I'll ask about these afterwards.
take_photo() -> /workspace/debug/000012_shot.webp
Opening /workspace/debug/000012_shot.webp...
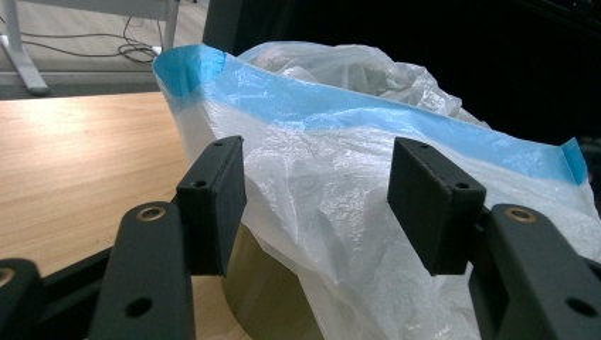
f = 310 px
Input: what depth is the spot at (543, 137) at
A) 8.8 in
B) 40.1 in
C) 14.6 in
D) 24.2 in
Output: B
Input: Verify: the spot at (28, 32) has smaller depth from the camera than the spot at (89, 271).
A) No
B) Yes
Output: A
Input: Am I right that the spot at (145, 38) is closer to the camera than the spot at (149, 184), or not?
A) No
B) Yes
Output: A
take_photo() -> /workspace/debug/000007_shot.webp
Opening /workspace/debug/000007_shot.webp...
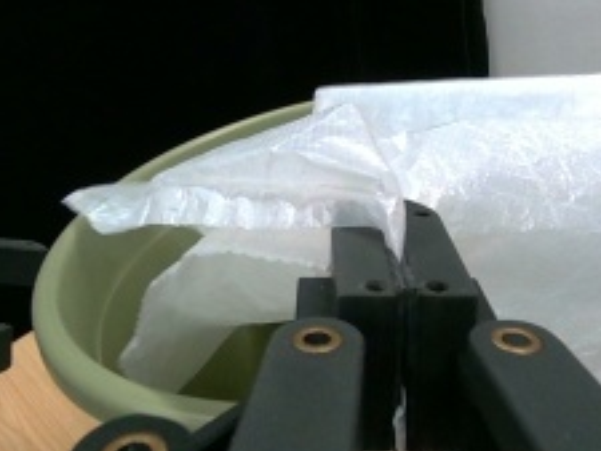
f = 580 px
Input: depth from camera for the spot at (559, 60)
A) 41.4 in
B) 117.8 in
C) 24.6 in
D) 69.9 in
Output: D
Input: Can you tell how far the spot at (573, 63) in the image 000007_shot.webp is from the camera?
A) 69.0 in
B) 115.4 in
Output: A
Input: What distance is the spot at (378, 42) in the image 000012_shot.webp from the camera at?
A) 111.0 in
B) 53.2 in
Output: B
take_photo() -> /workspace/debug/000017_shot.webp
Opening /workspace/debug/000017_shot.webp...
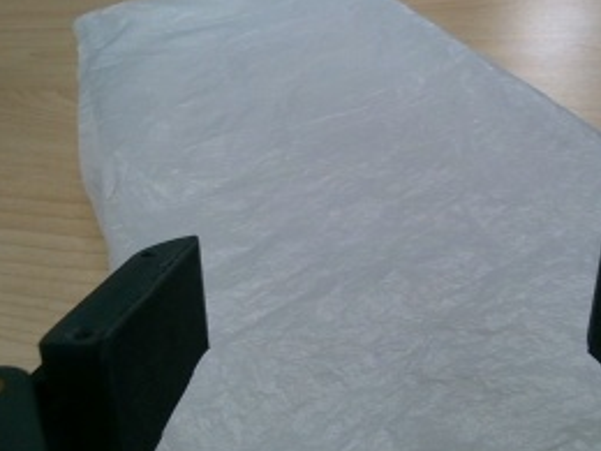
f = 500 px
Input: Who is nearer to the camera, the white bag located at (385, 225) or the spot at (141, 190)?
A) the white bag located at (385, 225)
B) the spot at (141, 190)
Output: A
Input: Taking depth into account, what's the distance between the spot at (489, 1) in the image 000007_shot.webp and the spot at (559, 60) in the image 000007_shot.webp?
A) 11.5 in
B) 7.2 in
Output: A
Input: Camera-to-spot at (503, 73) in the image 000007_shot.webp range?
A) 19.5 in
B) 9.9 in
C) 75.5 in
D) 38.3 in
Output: C
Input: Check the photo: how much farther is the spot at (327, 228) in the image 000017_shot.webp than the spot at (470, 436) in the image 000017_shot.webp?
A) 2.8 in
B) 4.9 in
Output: A
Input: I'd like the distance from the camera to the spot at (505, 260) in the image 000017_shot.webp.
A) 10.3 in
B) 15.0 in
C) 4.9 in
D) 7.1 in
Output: D
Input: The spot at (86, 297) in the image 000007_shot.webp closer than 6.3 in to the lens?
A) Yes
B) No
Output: B
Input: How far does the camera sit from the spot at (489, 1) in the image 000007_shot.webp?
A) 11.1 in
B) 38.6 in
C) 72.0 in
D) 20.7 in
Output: C
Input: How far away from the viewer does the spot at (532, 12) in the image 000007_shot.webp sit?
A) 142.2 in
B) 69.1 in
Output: B
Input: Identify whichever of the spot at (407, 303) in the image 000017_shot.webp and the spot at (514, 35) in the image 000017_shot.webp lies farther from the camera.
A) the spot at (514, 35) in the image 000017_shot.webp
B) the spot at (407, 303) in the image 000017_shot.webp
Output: A
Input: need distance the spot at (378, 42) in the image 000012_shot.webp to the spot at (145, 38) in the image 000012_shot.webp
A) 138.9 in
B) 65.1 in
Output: B
